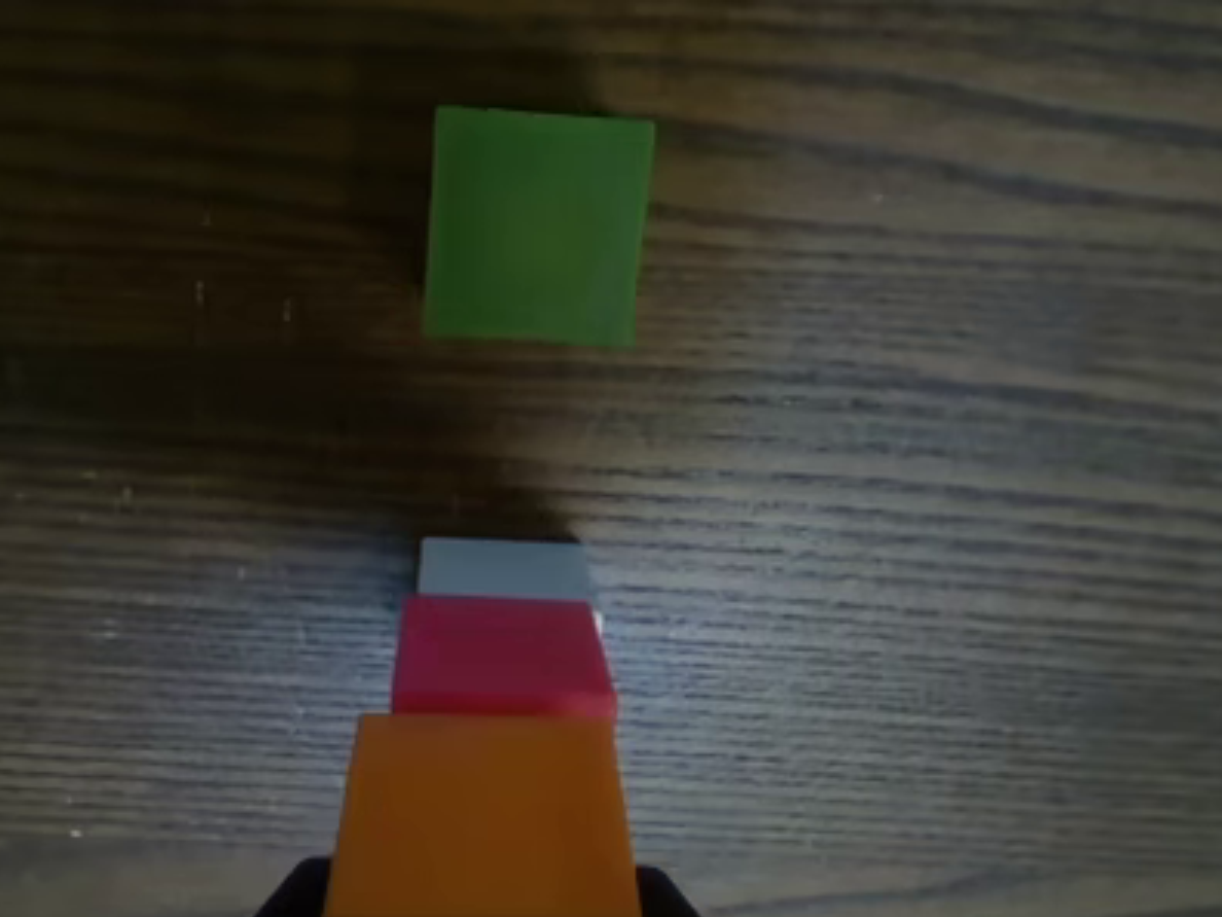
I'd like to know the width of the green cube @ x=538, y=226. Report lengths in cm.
I'd put it at 2.6cm.

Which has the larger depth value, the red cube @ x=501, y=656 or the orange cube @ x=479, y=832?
Looks like the red cube.

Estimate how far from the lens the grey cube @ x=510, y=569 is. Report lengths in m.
That's 0.153m.

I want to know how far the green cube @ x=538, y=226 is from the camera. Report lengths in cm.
Depth: 12.3cm.

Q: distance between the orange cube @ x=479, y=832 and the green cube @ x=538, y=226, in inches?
~2.9in

